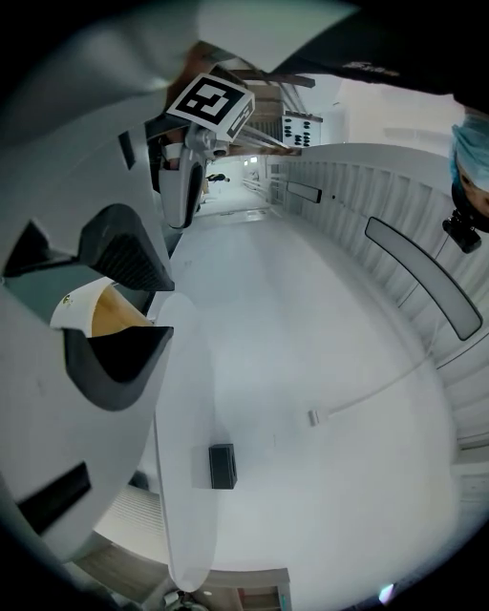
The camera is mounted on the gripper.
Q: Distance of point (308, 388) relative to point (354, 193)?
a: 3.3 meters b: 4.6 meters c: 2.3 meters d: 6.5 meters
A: c
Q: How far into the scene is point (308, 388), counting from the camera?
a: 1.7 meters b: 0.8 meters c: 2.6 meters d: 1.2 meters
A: b
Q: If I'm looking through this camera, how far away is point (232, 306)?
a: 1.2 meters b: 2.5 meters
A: a
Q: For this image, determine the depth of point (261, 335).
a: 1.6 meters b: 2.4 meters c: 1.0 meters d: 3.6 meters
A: c
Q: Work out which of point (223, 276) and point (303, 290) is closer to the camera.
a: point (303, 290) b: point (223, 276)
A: a
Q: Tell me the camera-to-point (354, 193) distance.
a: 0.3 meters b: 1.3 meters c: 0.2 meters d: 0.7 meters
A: b
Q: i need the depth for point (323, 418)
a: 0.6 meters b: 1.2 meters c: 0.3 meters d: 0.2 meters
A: a
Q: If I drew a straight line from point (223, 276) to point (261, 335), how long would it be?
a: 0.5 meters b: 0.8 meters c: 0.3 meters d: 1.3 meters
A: b
